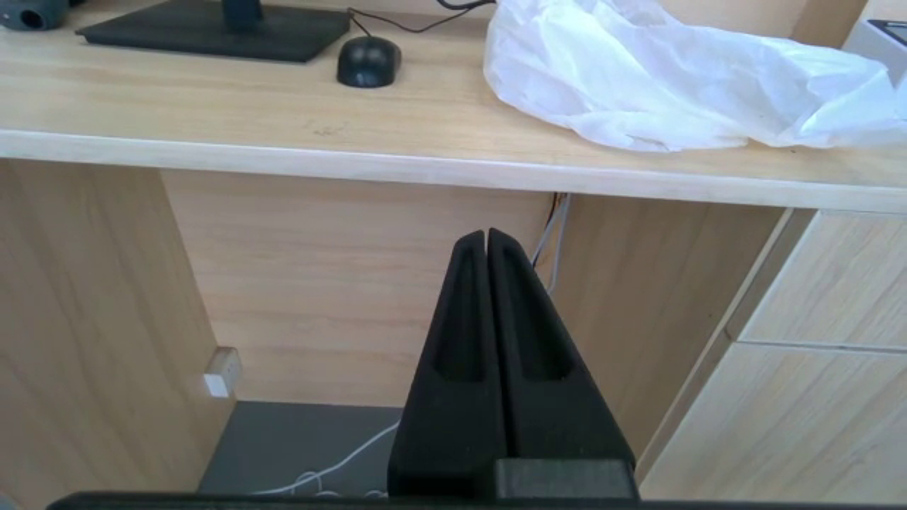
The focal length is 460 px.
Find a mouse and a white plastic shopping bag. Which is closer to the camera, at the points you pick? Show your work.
Mouse: pixel (370, 54), depth ≈ 39.1 cm
White plastic shopping bag: pixel (656, 84), depth ≈ 29.8 cm
Compare the depths: 29.8 < 39.1
Closer to the camera: white plastic shopping bag
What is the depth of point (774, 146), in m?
0.297
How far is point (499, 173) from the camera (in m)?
0.297
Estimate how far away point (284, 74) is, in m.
0.407
